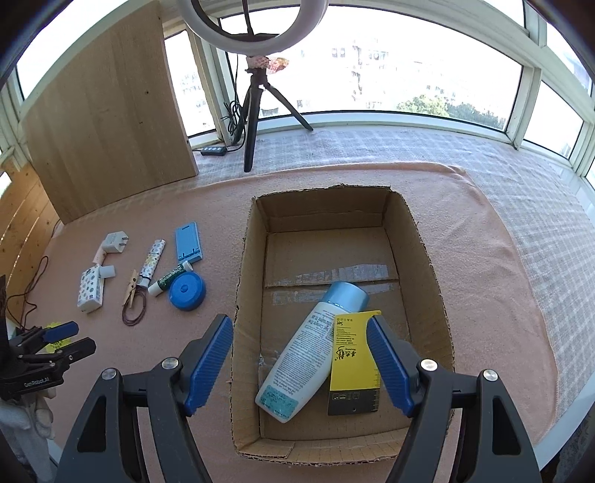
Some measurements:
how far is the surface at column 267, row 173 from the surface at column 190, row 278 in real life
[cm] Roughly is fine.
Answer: 22 centimetres.
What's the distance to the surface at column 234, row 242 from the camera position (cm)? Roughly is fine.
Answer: 30 centimetres.
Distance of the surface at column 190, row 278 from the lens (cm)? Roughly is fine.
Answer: 26 centimetres.
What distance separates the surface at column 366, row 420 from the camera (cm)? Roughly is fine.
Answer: 17 centimetres.
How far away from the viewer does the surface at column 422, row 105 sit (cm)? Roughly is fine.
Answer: 44 centimetres.
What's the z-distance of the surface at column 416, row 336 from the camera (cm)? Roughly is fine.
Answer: 20 centimetres.
